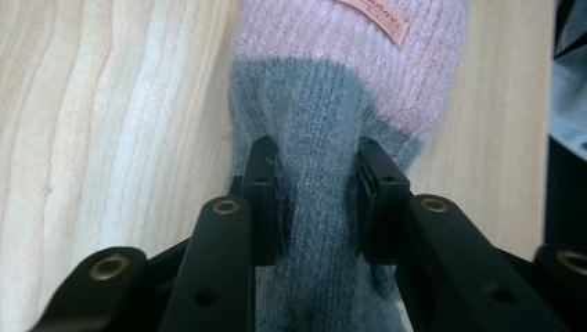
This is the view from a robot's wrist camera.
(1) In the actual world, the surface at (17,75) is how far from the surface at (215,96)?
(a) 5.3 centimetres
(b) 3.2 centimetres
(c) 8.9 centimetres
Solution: c
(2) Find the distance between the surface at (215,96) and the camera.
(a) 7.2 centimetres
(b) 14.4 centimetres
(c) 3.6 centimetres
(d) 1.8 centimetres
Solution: b
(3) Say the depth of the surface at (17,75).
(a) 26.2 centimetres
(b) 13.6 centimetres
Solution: b
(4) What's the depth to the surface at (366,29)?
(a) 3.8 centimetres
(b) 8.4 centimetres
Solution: b
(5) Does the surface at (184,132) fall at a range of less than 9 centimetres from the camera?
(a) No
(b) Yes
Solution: a
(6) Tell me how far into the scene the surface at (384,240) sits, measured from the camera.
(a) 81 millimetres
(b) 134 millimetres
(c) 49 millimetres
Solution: a
